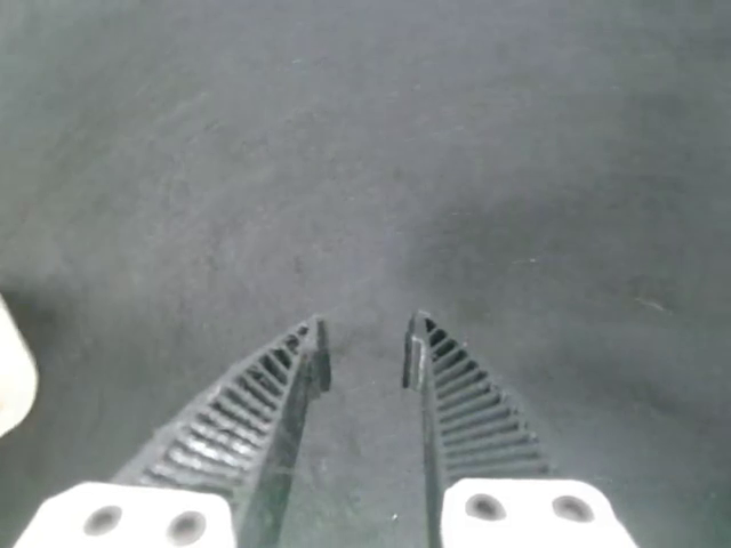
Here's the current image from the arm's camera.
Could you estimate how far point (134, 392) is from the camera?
7.7 inches.

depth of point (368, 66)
7.2 inches.

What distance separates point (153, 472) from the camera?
3.3 inches.

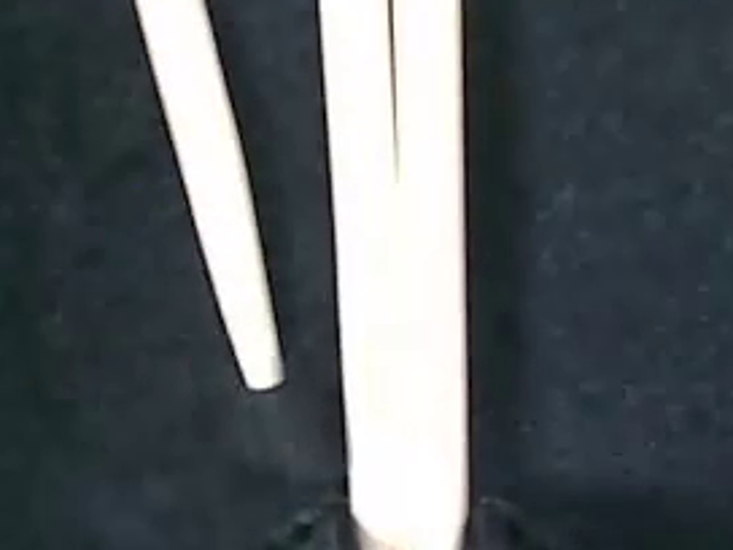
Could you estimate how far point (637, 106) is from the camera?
4.7 inches.

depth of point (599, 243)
4.9 inches.

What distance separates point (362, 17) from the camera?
4.6 inches.

